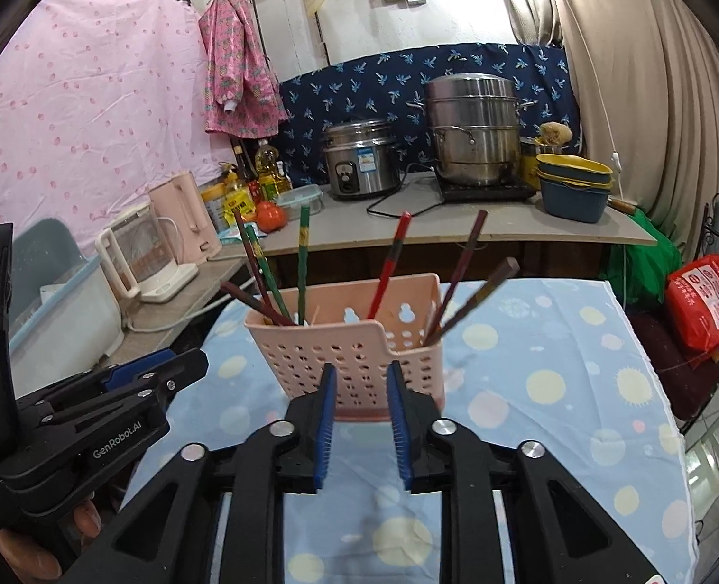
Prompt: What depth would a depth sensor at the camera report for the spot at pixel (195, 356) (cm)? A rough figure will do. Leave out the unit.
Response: 15

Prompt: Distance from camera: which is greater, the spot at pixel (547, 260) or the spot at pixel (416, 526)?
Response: spot at pixel (547, 260)

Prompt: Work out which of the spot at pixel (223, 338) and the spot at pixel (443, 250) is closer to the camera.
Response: spot at pixel (223, 338)

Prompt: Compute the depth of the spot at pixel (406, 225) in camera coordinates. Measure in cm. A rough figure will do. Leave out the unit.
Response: 23

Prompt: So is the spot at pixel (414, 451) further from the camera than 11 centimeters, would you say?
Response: no

